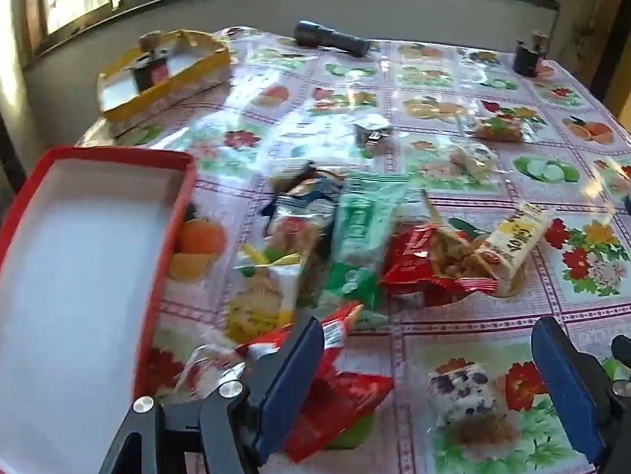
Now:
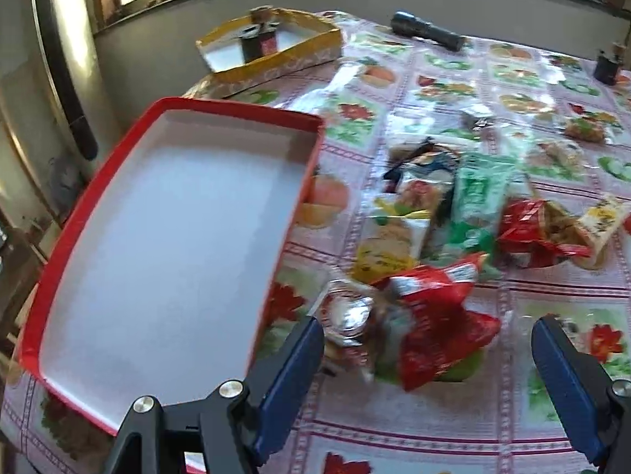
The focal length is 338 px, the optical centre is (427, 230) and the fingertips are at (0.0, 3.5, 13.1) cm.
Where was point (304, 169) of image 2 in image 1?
[170, 216]
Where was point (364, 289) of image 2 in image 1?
[229, 355]
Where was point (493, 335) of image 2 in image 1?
[383, 395]
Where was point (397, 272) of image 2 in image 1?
[267, 332]
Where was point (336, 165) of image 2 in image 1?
[215, 204]
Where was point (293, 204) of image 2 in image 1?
[156, 260]
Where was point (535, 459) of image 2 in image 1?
out of view
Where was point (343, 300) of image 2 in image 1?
[211, 370]
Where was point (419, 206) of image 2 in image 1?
[292, 248]
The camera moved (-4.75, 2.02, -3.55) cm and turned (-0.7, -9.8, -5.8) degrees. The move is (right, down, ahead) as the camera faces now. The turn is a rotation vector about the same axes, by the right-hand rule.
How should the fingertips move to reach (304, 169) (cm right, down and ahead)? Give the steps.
In image 1: (170, 216)
Lens distortion: too large to triangulate
Depth by eye ≈ 27.0 cm
Right of the camera ≈ -10.4 cm
Down from the camera ≈ -5.2 cm
From the fingertips = (right, down, depth) − fingertips = (-10.4, -5.2, 27.0) − (0.0, 3.5, 13.1) = (-10.4, -8.7, 13.9) cm
Between the fingers? no
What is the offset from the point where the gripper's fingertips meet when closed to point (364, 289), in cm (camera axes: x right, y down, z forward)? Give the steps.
In image 1: (229, 355)
Lens distortion: too large to triangulate
Depth by eye ≈ 20.9 cm
Right of the camera = (x − centre x) × depth ÷ focal length = (364 − 427) × 20.9 ÷ 338 = -3.9 cm
Down from the camera = (y − centre y) × depth ÷ focal length = (289 − 230) × 20.9 ÷ 338 = 3.6 cm
From the fingertips = (right, down, depth) − fingertips = (-3.9, 3.6, 20.9) − (0.0, 3.5, 13.1) = (-3.9, 0.1, 7.8) cm
Between the fingers? no
